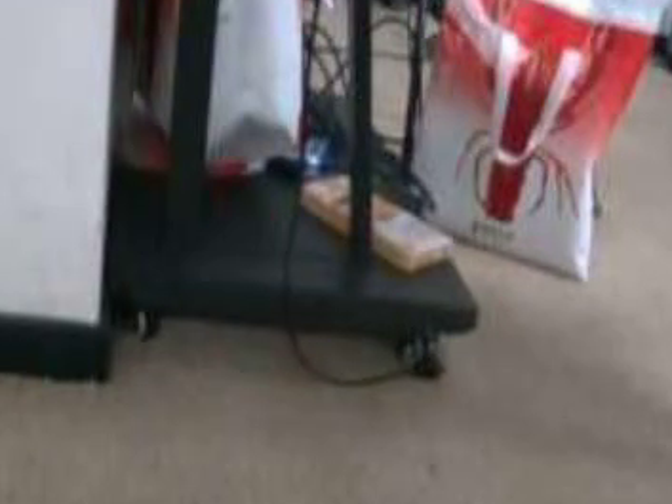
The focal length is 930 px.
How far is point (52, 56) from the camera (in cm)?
81.1
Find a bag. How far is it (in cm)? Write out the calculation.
Pixel: (539, 69)
Endpoints: (431, 85), (609, 136)
Size in the image = √((609 − 431)² + (136 − 85)²) = 185 px
Real size ≈ 25.3 cm
Depth = focal length × real size / size in the image = 930 × 25.3 / 185 = 127.2 cm
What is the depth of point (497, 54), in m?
1.29
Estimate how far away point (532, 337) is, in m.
1.18
